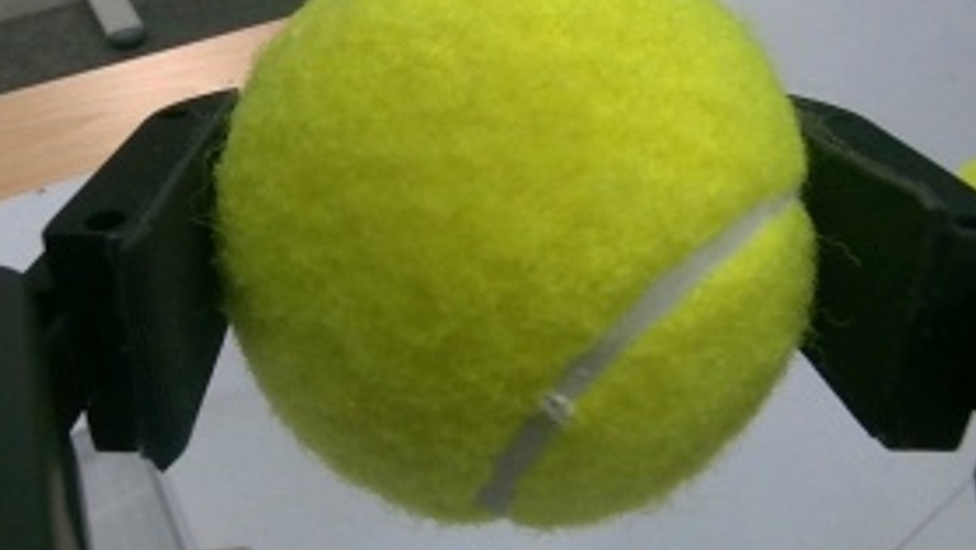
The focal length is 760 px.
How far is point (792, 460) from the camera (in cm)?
27.5
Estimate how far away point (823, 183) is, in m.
0.095
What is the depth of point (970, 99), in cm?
44.6
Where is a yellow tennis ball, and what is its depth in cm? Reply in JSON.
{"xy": [512, 218], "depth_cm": 7.1}
